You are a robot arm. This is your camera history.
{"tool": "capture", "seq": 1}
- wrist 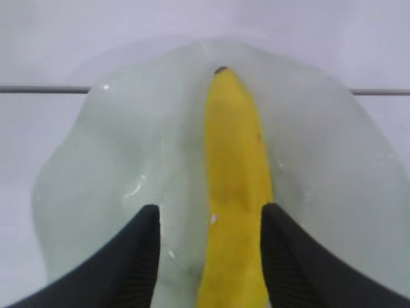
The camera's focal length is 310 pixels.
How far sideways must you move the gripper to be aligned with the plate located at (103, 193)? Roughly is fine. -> left 7cm
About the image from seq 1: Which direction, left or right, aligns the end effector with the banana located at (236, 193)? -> right
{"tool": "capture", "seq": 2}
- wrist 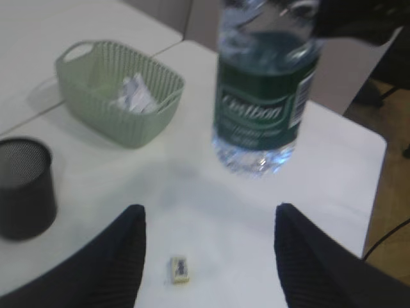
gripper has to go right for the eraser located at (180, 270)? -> no
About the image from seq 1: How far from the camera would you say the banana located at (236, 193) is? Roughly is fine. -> 19cm
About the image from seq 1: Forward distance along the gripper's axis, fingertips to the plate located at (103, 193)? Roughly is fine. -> 9cm
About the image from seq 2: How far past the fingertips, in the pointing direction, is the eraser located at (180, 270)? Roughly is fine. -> 23cm
